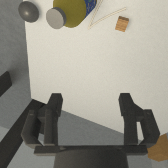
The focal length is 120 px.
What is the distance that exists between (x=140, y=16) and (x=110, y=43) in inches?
4.52

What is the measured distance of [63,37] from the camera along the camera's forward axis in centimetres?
43.0

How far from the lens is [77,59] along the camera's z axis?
47.8 cm

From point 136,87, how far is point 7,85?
7.035 feet

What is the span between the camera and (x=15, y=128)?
5.699 feet

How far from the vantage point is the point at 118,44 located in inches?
15.39

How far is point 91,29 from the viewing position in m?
0.380

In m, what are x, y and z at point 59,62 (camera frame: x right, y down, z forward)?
(-0.102, -0.091, 0.514)

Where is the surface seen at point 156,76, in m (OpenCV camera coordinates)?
(0.274, -0.028, 0.432)

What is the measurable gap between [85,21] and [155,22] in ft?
0.663

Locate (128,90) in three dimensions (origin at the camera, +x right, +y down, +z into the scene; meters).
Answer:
(0.200, 0.030, 0.516)

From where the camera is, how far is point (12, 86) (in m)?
2.213

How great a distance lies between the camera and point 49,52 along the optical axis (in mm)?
491

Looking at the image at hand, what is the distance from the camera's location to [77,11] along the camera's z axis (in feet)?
0.712

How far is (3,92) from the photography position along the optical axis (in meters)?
1.999
